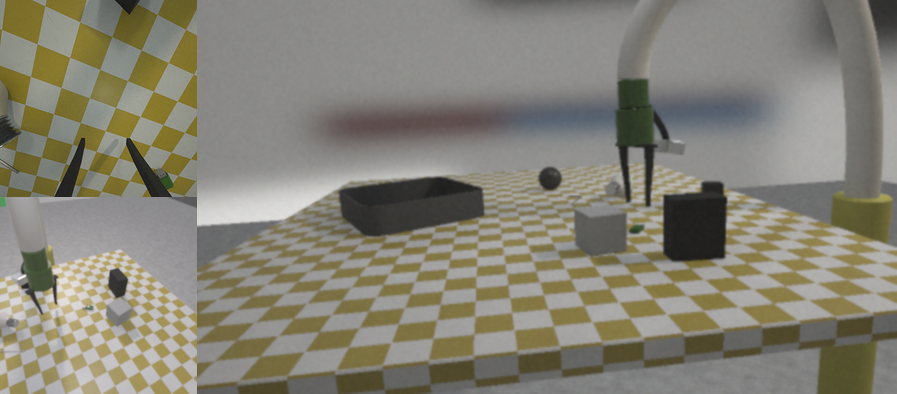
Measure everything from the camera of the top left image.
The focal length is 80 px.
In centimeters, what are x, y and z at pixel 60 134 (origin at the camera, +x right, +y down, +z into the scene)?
(-5.4, 5.1, 11.2)

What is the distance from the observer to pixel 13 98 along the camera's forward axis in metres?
0.100

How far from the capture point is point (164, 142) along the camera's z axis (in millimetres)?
120

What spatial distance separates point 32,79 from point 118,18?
120 millimetres

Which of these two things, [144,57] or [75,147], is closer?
[144,57]

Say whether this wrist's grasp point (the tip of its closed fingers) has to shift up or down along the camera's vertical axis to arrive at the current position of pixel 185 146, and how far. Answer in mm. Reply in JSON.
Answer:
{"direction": "down", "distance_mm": 21}

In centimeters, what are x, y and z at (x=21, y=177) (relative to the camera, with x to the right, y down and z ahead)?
(-12.3, 12.7, 12.7)

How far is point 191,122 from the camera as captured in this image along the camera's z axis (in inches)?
4.50

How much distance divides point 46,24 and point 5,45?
0.169 ft

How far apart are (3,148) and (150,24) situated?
0.251 meters

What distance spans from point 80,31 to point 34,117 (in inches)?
4.76

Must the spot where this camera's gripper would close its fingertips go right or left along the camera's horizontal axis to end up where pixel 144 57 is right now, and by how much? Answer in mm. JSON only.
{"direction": "right", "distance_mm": 46}

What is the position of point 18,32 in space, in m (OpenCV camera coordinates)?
(-0.086, -0.071, 0.085)

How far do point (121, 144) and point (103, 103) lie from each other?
71mm

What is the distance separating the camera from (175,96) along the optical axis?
105 mm

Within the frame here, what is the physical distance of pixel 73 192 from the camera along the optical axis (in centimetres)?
13.7

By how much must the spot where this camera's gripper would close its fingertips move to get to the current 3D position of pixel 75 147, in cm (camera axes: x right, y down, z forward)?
(-4.3, 1.9, 1.8)

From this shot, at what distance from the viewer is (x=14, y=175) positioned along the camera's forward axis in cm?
12.6

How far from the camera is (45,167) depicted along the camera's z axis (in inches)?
4.88

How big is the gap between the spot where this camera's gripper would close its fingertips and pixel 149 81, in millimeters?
93

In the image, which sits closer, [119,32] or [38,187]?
[119,32]

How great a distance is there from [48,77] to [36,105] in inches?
1.58

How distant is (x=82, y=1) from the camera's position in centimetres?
8.1

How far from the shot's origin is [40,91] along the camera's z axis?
9.9 centimetres
